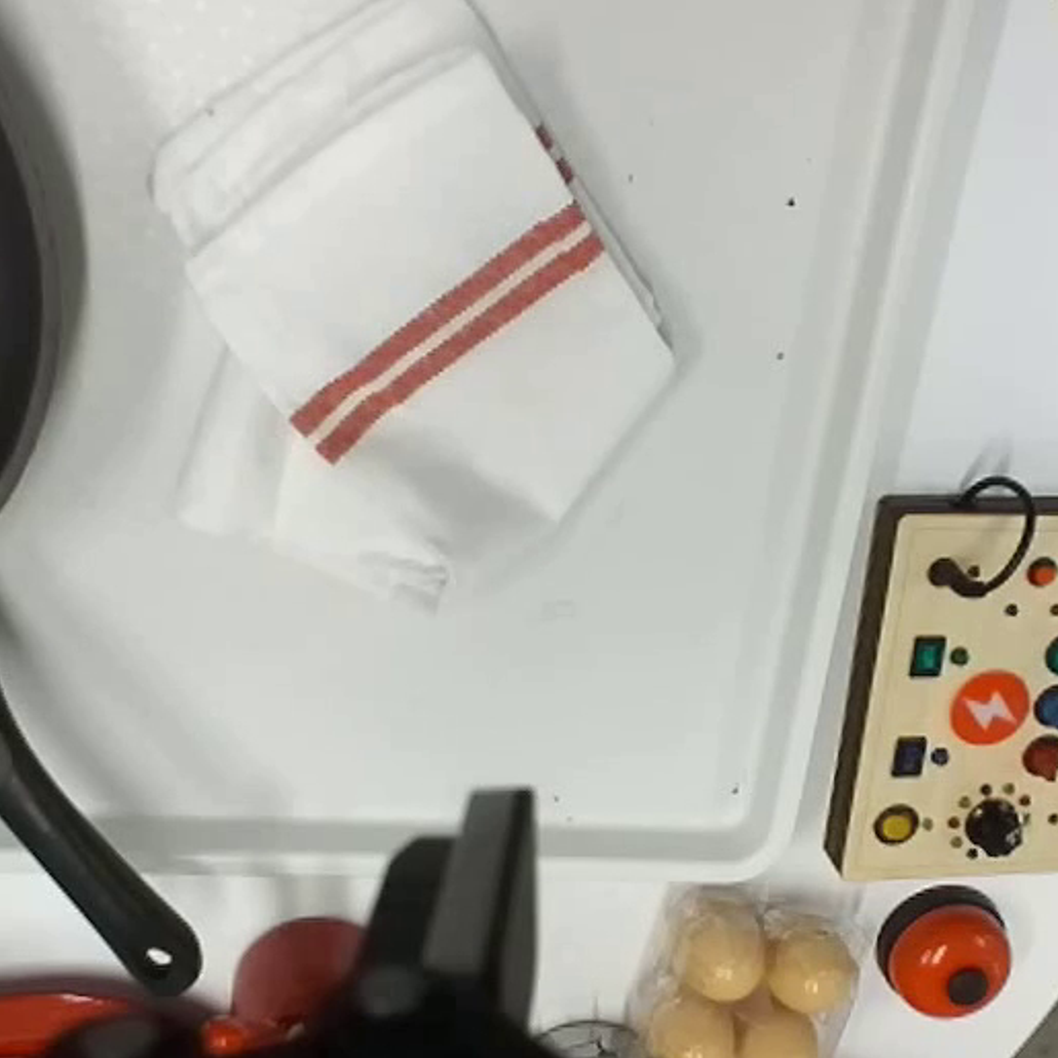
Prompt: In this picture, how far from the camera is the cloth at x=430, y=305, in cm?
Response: roughly 57.8 centimeters

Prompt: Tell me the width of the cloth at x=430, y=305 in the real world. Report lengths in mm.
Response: roughly 176 millimeters

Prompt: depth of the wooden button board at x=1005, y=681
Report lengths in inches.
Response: roughly 28.1 inches

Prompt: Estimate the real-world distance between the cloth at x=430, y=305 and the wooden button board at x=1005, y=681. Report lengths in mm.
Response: roughly 321 millimeters

